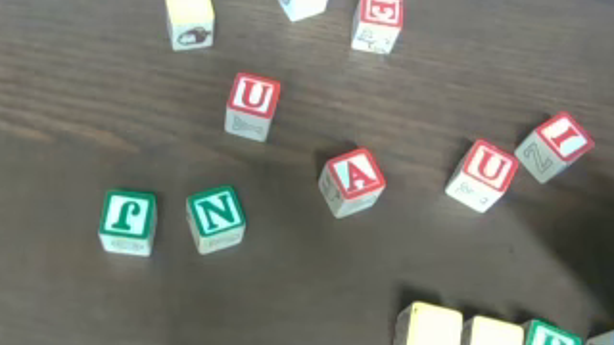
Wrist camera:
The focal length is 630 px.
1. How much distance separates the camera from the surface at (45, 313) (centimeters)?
35.5 cm
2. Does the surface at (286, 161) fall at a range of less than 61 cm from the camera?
Yep
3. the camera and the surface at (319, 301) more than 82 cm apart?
Nope
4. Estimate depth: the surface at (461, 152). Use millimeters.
458 mm
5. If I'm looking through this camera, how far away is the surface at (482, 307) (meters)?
0.407 m
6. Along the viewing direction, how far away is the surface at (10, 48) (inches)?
17.1 in
